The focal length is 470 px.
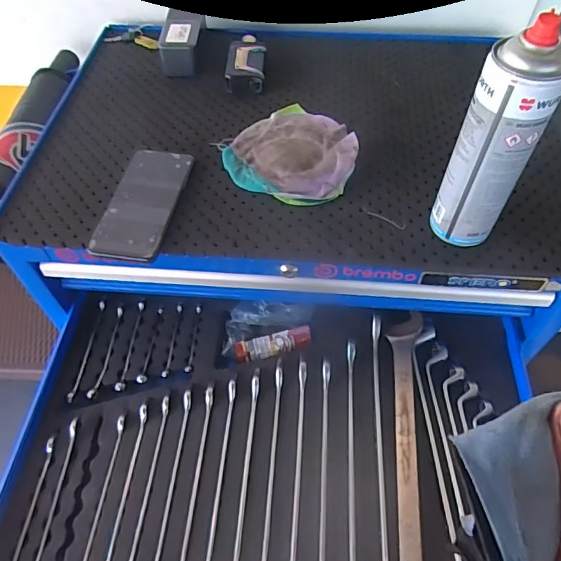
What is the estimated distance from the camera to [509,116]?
37.6 cm

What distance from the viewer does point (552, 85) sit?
1.190 ft

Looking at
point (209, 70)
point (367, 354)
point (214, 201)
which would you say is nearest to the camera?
point (214, 201)

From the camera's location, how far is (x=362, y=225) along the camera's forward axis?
0.522 m

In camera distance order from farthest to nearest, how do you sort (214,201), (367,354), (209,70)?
(209,70), (367,354), (214,201)

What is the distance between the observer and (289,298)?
23.96 inches

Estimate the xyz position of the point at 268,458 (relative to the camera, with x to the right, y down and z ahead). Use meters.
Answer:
(-0.014, 0.202, 0.535)

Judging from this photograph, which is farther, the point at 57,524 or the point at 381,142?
the point at 381,142

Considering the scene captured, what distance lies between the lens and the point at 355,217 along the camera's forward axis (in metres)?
0.529

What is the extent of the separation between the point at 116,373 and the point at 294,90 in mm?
454

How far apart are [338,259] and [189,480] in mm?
294

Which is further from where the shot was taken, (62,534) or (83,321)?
(83,321)

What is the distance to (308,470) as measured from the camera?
526mm

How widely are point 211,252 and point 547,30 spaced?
0.351 m

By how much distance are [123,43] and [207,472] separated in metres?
0.652

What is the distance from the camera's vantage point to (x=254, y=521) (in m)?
0.498

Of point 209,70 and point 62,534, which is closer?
point 62,534

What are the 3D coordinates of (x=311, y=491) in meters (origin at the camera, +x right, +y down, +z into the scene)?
(0.034, 0.229, 0.513)

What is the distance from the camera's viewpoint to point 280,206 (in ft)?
1.765

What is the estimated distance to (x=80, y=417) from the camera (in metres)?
0.558

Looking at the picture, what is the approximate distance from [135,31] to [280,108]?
30.4cm

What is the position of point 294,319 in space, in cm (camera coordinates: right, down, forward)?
(1.9, 5.0, 60.8)

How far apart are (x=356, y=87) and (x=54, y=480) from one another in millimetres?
625
